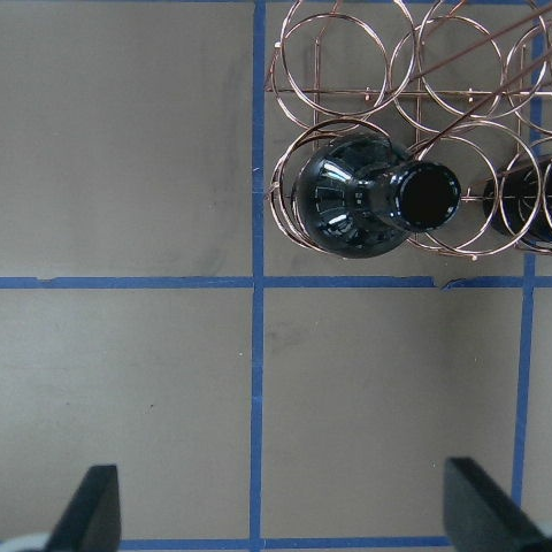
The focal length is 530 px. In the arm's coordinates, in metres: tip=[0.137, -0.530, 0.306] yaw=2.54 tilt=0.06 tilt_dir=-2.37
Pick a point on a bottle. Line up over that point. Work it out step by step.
Bottle: pixel (362, 196)
Where the gripper would land: (249, 331)
Offset right in the image ≈ 0.051 m
Offset up in the image ≈ 0.094 m
Image right, in the arm's axes = (cos(yaw), sin(yaw)) = (cos(2.54), sin(2.54)) = (-0.824, 0.566)
Image up, in the arm's axes = (-sin(yaw), cos(yaw)) = (-0.566, -0.824)
Move = offset right × image right + offset up × image up = 0.051 × (-0.824, 0.566) + 0.094 × (-0.566, -0.824) = (-0.095, -0.049) m
New position = tip + move = (0.137, -0.530) + (-0.095, -0.049) = (0.042, -0.579) m
Distance to move = √((-0.095)² + (-0.049)²) = 0.107 m
Lined up already (within 0.02 m)? 0.107 ≥ 0.02, so no
